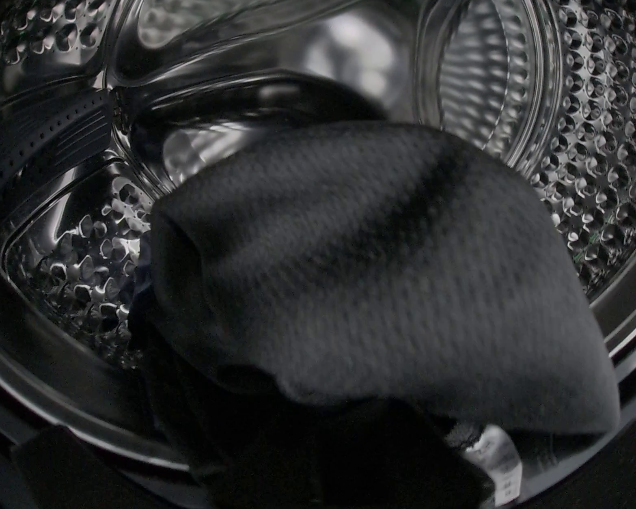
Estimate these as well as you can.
Question: Can you tell how far the surface at 279,88 is from the camera?
Answer: Depth: 13.4 centimetres.

Question: What distance is there between the surface at 480,117 and the surface at 208,84?
Answer: Straight line: 25.7 centimetres.

Question: Which sits in front relative to the camera, the surface at 467,119 or the surface at 208,84?
Answer: The surface at 208,84 is the nearer one.

